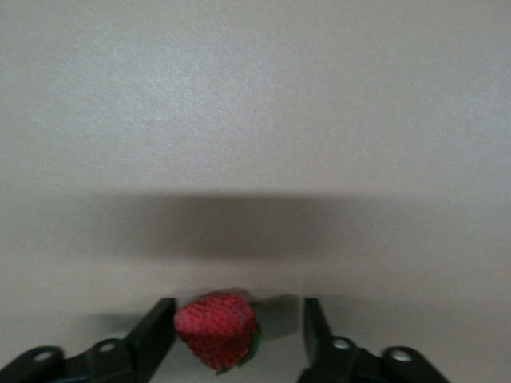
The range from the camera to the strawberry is 5.1 in.
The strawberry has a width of 1.2 in.
